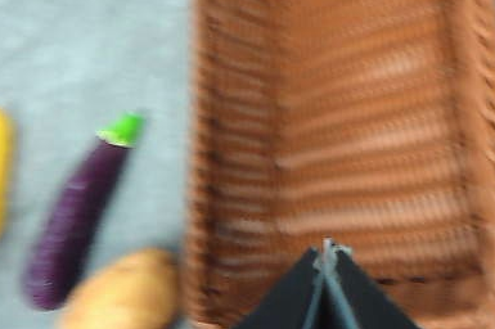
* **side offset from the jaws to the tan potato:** left: 129 mm
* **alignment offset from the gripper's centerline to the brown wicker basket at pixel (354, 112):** right: 14 mm, down: 33 mm
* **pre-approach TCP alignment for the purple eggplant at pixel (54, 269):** left: 203 mm, down: 166 mm
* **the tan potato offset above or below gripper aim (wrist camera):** down: 151 mm
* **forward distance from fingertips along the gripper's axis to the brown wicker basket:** 216 mm
